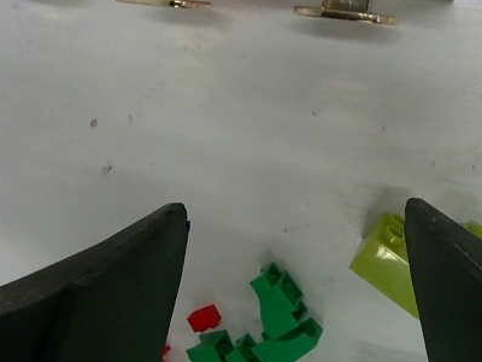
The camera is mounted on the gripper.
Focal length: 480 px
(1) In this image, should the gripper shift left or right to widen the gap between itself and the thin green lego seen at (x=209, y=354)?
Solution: right
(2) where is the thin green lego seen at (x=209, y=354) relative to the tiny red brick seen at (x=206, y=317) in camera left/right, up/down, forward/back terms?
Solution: right by 3 millimetres, down by 17 millimetres, back by 9 millimetres
